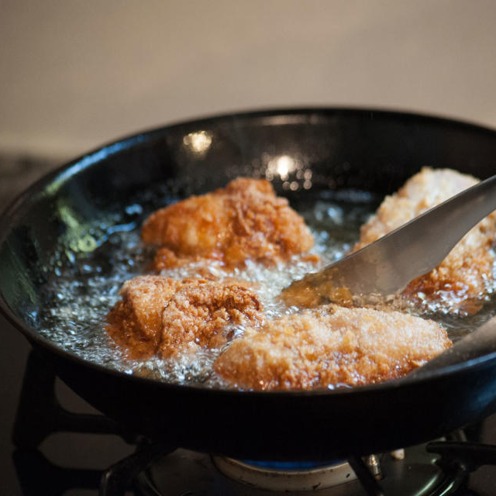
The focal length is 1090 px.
How long do you think the stove burner cap is? -> 5.1 cm
What is the real-world size of the fried chicken piece seen at (330,349) at its longest? -> 8.2 cm
